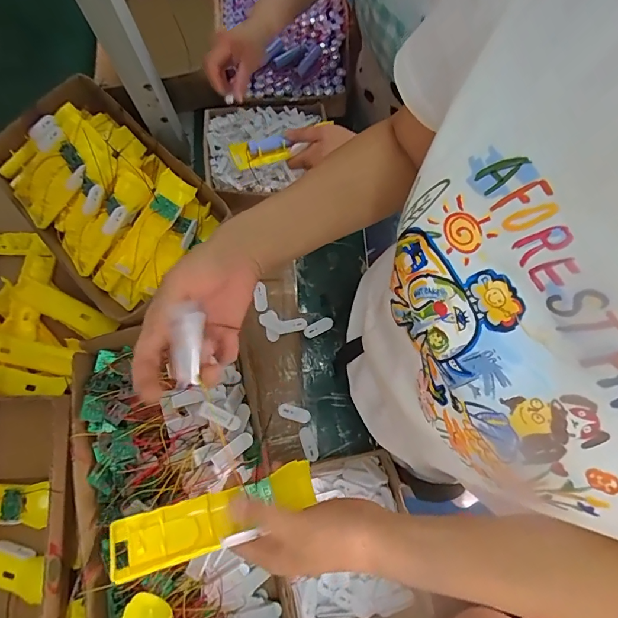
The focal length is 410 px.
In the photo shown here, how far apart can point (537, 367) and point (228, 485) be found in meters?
0.26

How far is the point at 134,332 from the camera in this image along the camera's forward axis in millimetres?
558

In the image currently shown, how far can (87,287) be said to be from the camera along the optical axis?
0.58 m

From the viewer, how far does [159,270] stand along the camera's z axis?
0.58 metres

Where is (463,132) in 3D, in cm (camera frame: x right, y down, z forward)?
(8.3, -9.5, 22.3)

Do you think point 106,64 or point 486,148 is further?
point 106,64

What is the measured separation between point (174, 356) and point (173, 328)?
21mm

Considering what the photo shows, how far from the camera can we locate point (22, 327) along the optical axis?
0.61 m

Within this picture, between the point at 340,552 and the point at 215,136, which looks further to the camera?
the point at 215,136

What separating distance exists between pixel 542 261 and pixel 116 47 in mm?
547

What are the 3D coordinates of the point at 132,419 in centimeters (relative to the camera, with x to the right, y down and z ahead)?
(-23.3, 14.5, 54.6)

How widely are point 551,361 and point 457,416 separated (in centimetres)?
7.0

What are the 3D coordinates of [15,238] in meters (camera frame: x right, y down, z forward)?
(-0.467, -0.112, 0.660)

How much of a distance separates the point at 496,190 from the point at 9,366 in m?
0.65

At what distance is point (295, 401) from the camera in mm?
630

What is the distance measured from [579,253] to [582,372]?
0.06 metres

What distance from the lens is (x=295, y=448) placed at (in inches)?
23.89

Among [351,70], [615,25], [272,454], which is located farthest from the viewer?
[351,70]

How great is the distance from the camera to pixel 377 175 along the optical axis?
38.8 centimetres

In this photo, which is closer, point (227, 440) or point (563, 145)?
point (563, 145)

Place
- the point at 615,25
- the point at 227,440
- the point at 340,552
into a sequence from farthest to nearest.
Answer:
the point at 227,440
the point at 340,552
the point at 615,25

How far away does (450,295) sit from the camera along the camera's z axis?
0.24 meters

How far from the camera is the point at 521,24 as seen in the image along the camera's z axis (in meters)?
0.19
